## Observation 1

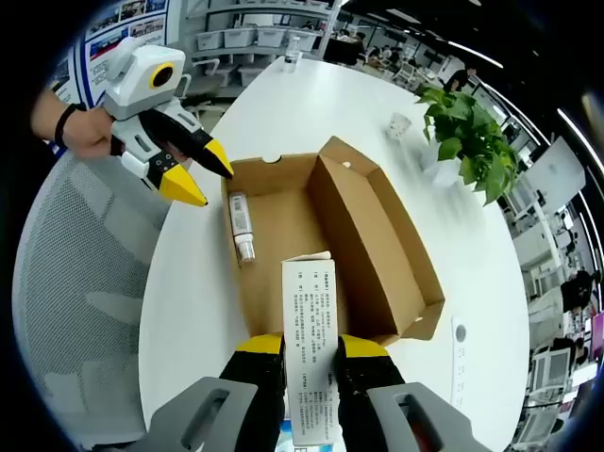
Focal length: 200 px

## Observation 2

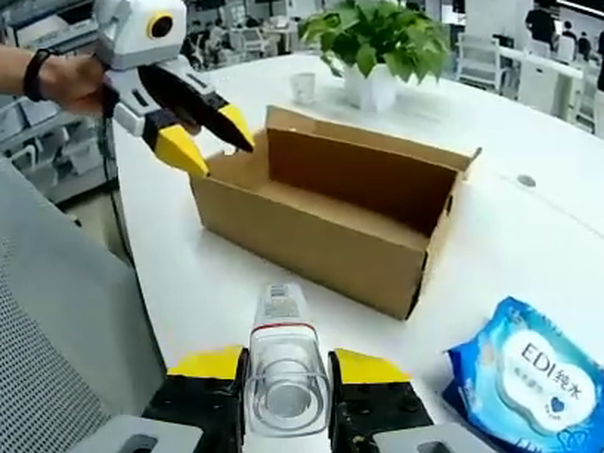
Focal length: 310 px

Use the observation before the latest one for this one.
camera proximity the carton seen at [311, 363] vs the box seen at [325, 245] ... The carton.
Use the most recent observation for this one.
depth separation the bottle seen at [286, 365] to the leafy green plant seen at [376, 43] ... 512 millimeters.
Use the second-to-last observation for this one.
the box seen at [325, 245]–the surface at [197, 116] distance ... 2096 millimeters.
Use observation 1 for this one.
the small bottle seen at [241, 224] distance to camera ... 279 millimeters.
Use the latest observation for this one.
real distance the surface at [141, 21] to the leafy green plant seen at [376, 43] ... 579 millimeters.
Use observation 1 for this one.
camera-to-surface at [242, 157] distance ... 379 millimeters.
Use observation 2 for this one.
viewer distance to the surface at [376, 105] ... 748 millimeters.
